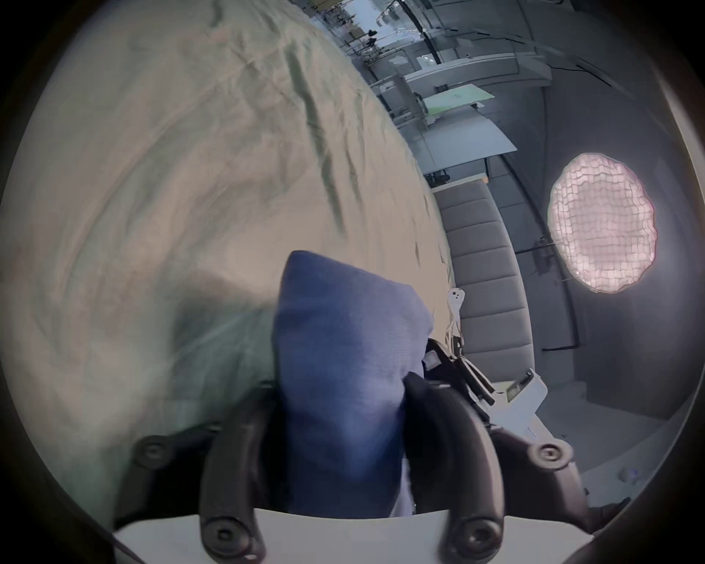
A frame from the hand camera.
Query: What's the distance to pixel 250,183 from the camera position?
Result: 0.100 m
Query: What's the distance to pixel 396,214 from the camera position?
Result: 0.335 m
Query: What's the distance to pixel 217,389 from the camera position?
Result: 0.068 m
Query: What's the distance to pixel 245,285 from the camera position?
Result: 0.091 m
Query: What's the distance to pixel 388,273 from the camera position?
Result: 0.244 m
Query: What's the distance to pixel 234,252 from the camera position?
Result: 0.088 m
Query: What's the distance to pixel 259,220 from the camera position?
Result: 0.103 m
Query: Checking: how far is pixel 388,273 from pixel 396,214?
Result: 0.142 m
